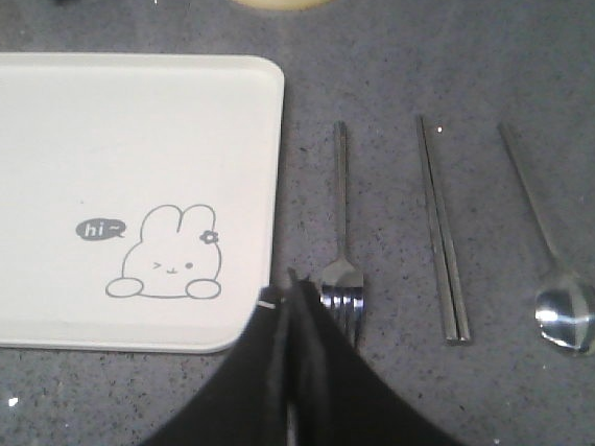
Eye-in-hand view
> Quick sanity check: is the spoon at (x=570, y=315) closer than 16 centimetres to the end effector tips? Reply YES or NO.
NO.
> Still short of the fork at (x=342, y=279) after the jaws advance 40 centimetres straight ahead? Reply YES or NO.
NO.
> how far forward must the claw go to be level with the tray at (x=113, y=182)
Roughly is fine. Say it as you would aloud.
Twenty-four centimetres.
